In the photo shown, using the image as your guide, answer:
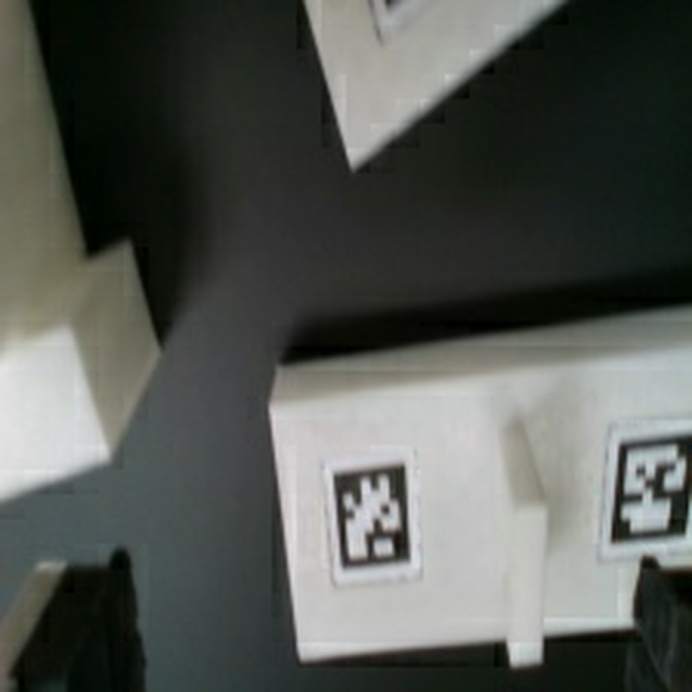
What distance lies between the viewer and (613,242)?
12.6 cm

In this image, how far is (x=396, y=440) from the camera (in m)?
0.13

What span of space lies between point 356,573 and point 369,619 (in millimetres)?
10

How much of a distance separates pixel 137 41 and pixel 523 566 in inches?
4.55

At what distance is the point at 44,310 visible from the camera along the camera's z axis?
4.37 inches

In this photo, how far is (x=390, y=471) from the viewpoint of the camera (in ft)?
0.43

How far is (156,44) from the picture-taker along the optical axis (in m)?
0.12

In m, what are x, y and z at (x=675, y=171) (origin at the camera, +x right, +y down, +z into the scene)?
(0.080, -0.024, 0.121)

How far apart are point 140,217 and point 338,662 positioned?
10.2 centimetres

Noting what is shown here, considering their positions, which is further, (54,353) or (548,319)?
(548,319)

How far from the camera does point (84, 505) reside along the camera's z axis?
153 mm

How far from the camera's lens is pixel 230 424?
0.473 ft

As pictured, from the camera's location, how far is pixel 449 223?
0.13 m

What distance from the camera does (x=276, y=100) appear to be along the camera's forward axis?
120 mm

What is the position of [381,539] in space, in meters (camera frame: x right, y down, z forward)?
(0.009, 0.031, 0.137)

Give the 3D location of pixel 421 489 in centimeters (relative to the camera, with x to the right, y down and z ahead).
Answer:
(1.9, 2.3, 13.2)

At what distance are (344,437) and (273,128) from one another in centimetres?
4.8

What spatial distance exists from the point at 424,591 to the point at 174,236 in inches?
3.50

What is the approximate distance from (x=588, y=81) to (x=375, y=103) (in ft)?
0.17
